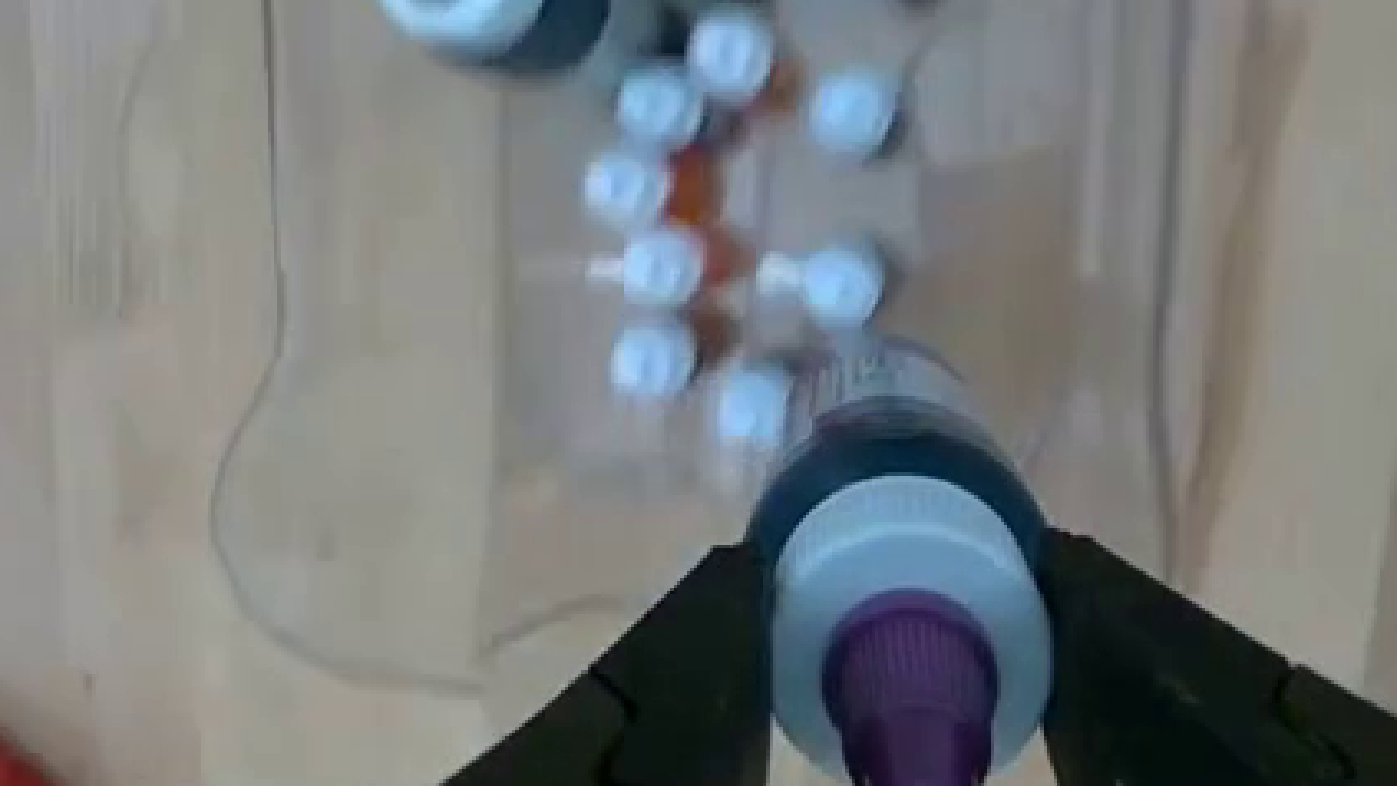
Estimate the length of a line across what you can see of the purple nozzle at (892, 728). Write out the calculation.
Physical size ≈ 1.2 cm
Opposite edges: (840, 728), (989, 728)
Size in the image = 989 − 840 = 149 px
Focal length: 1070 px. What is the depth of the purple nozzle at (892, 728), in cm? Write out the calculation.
Depth = focal length × physical size ÷ size in the image = 1070 × 1.2 ÷ 149 = 8.6 cm
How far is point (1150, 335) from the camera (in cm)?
25.9
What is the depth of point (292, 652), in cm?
31.8
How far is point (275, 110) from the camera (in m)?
0.29
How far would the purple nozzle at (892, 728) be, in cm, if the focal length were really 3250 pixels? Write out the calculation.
Depth = focal length × physical size ÷ size in the image = 3250 × 1.2 ÷ 149 = 26.2 cm
